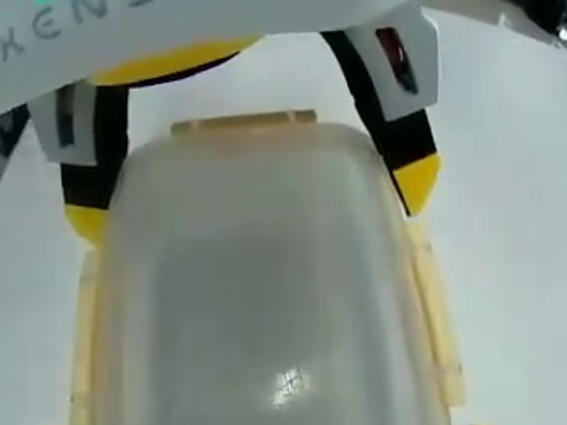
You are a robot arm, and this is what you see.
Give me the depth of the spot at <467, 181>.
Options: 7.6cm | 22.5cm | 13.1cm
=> 22.5cm
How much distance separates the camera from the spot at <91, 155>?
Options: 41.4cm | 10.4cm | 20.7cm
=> 10.4cm
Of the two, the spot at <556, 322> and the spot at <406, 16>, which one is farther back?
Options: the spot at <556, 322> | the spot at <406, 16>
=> the spot at <556, 322>
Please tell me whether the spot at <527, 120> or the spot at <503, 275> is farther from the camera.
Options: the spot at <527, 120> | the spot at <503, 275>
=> the spot at <527, 120>
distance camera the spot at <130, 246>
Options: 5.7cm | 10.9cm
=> 10.9cm
